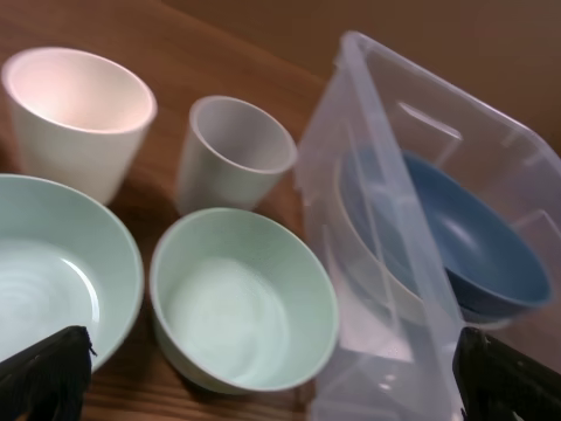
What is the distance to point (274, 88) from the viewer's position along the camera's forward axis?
50.7 cm

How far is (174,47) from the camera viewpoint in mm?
458

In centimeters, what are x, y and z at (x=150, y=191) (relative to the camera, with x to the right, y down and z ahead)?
(-10.3, -1.5, 29.7)

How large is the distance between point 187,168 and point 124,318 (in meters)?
0.109

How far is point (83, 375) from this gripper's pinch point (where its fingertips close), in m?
0.047

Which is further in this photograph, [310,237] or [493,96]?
[493,96]

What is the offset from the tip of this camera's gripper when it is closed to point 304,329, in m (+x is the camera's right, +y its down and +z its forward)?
(0.019, 0.047, 0.163)

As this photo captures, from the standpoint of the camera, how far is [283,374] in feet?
0.777

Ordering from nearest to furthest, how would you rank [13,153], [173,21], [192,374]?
[192,374]
[13,153]
[173,21]

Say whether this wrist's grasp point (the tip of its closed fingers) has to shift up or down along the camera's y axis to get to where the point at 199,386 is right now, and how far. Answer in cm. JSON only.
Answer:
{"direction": "down", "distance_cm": 6.9}

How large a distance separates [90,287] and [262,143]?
15.7 cm

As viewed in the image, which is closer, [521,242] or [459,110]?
[521,242]

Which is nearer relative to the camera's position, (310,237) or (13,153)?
(13,153)

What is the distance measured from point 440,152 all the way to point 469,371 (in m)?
0.390

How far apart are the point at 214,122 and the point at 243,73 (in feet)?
0.819

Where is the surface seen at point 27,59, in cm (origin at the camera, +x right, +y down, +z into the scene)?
(-14.2, -8.5, 20.9)

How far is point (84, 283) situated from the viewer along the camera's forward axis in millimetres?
224

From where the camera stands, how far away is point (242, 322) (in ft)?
0.848

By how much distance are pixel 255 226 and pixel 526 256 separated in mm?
273

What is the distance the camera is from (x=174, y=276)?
24.5 centimetres

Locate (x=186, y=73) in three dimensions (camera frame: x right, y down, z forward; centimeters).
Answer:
(-10.8, -15.8, 43.3)

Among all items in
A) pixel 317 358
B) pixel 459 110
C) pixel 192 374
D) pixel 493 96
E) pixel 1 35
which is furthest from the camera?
pixel 493 96

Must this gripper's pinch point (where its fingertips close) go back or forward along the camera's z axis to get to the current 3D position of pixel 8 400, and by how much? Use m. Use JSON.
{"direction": "back", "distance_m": 0.028}

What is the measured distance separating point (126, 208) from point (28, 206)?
7.4 cm

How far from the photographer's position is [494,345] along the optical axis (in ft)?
0.266

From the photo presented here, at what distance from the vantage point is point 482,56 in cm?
59.9

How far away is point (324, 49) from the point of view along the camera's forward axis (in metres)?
0.582
